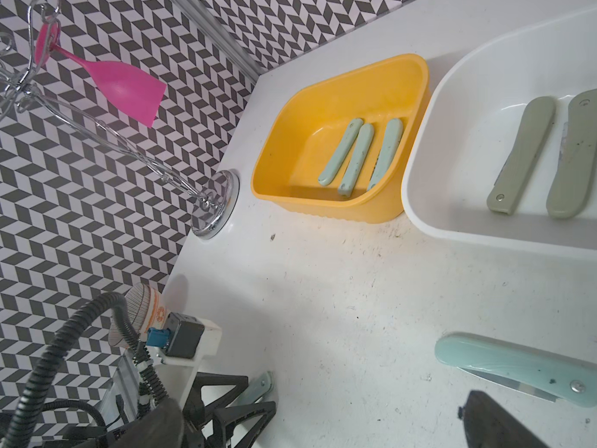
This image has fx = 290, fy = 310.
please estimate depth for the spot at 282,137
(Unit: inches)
~19 inches.

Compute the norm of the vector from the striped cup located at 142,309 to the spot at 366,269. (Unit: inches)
~16 inches.

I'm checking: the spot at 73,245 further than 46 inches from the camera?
No.

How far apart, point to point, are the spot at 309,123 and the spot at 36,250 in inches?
~23 inches.

